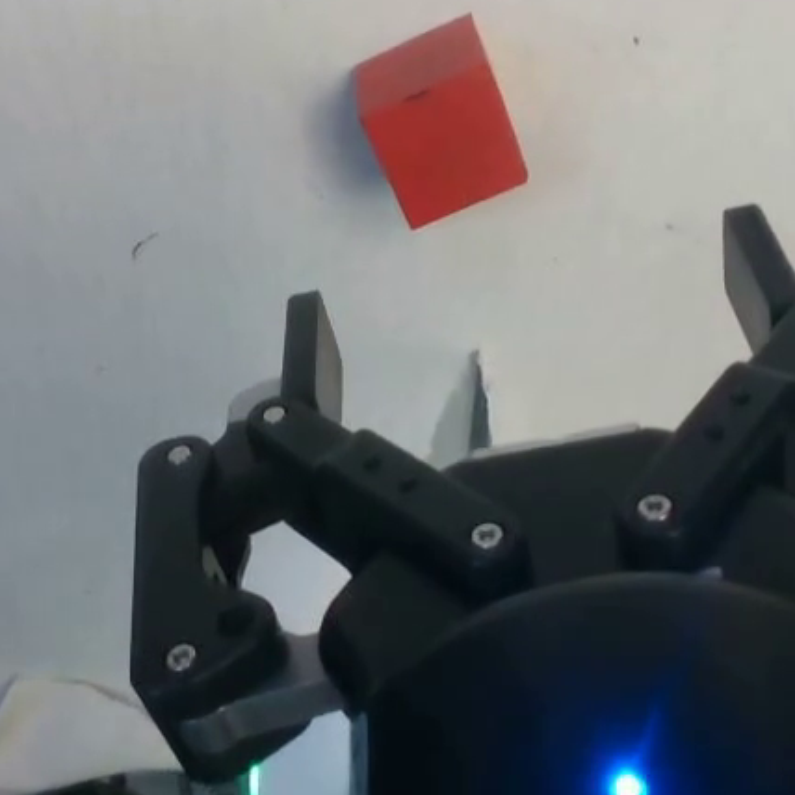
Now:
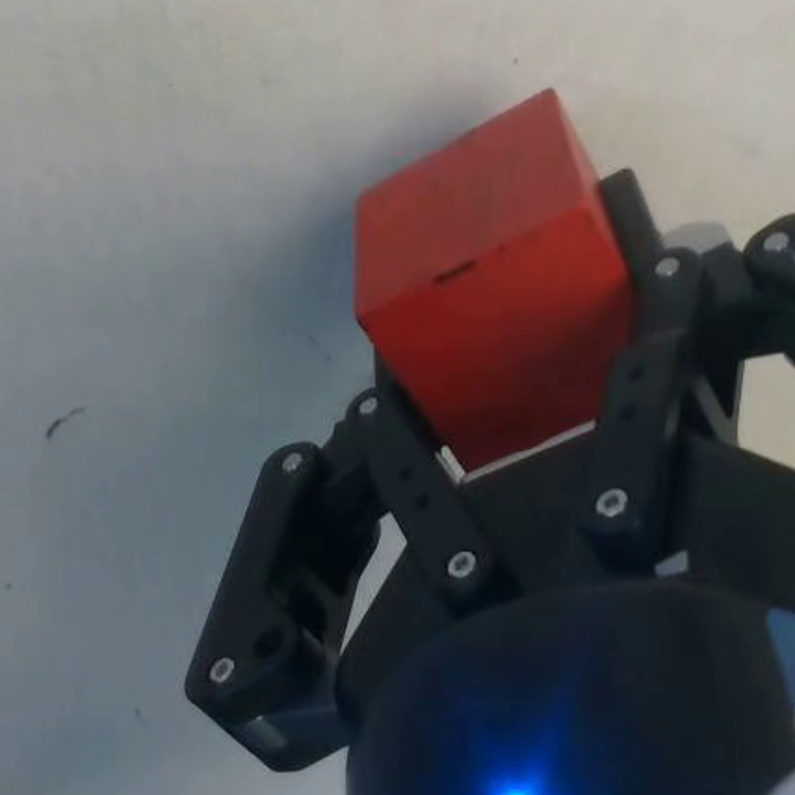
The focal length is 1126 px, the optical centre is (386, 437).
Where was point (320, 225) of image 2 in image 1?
[320, 101]
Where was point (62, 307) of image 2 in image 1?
[147, 159]
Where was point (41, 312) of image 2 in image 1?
[133, 163]
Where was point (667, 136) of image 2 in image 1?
[545, 41]
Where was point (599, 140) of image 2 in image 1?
[501, 43]
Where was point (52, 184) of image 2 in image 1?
[145, 72]
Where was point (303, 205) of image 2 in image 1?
[309, 87]
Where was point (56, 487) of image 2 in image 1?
[136, 293]
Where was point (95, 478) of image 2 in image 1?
[163, 286]
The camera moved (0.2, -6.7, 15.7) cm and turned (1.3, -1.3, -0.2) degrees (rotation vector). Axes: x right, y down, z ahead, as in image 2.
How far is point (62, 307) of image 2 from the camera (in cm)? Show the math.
Same point in image 1: (147, 159)
Lens distortion: small
Corrected for the turn = (147, 159) rotated by (-1.3, 1.3, 0.2) degrees = (176, 186)
Shift in y = 186 - 307 = -121 px
Pixels from centre = 186 - 437 = -251 px
Depth = (focal length · move down - pixels from centre · move ahead) / shift = (1126 · (-6.7) - (-251) · 15.7) / (-121) = (-7544.2 - (-3940.7)) / (-121) = -3603.5 / (-121) = 29.8 cm
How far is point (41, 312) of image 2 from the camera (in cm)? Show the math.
Same point in image 1: (133, 163)
Lens distortion: small
Corrected for the turn = (133, 163) rotated by (-1.3, 1.3, 0.2) degrees = (162, 190)
Shift in y = 190 - 312 = -122 px
Pixels from centre = 190 - 437 = -247 px
Depth = (focal length · move down - pixels from centre · move ahead) / shift = (1126 · (-6.7) - (-247) · 15.7) / (-122) = (-7544.2 - (-3877.9)) / (-122) = -3666.3 / (-122) = 30.1 cm
